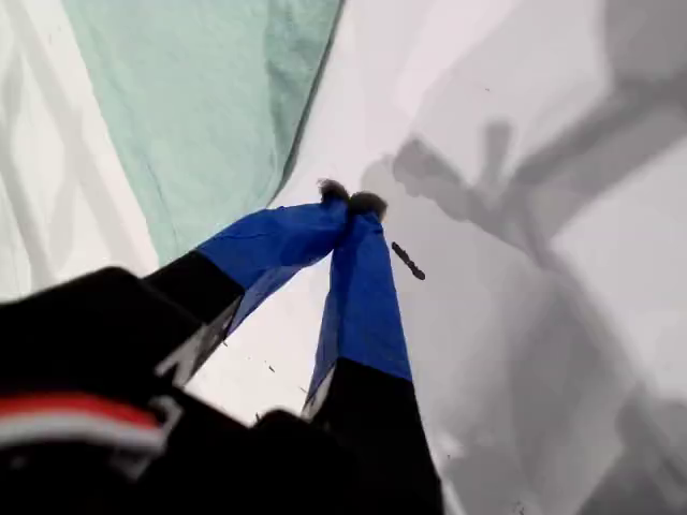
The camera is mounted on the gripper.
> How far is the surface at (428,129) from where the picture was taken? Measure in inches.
6.2 in, roughly.
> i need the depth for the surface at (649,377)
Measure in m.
Depth: 0.132 m.
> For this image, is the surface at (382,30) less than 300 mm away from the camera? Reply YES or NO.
YES.
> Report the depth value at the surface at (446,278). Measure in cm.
16.6 cm, roughly.
